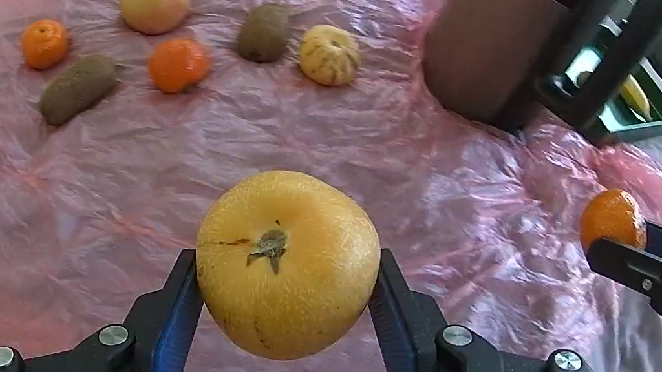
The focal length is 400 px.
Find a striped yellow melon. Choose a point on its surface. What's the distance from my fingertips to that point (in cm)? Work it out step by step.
Where the fingertips would meet: pixel (280, 260), depth ≈ 13.1 cm
Striped yellow melon: pixel (330, 53), depth ≈ 31.3 cm
Forward = object depth − fingertip depth = 31.3 − 13.1 = 18.2 cm
Right of the fingertips ≈ 4.0 cm
Down from the fingertips ≈ -11.9 cm
Straight-line distance = √(forward² + right² + down²) = √(18.2² + 4.0² + (-11.9)²) = 22.1 cm
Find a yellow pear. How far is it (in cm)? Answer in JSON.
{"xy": [286, 263], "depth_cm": 9.3}
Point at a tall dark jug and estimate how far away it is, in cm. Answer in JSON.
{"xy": [526, 5], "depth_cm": 24.1}
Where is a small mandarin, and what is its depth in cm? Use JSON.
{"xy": [43, 43], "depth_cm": 28.9}
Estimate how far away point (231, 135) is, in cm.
27.2
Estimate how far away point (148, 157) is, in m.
0.250
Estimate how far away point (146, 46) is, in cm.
32.9
